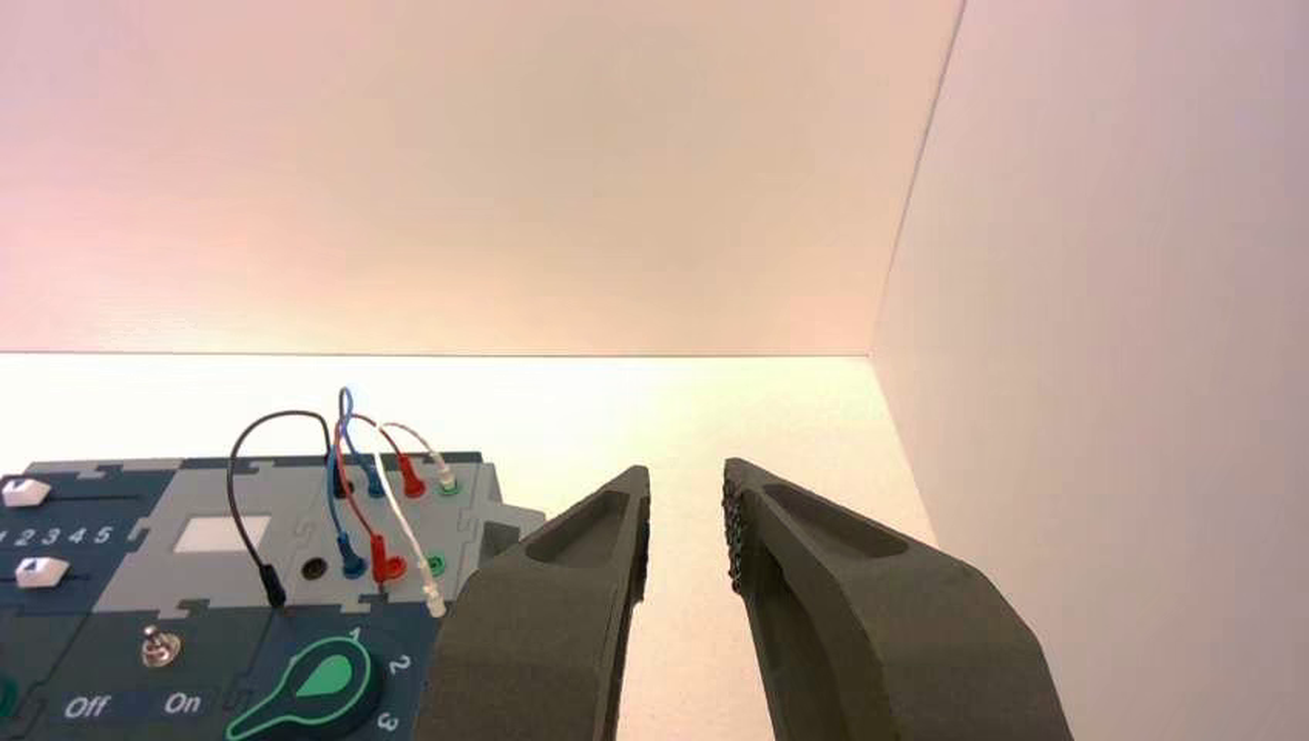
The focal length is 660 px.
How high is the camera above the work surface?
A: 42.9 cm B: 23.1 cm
A
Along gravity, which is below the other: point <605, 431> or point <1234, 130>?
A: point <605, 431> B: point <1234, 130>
A
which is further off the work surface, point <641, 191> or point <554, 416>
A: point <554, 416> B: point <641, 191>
B
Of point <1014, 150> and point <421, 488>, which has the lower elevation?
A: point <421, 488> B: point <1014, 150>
A
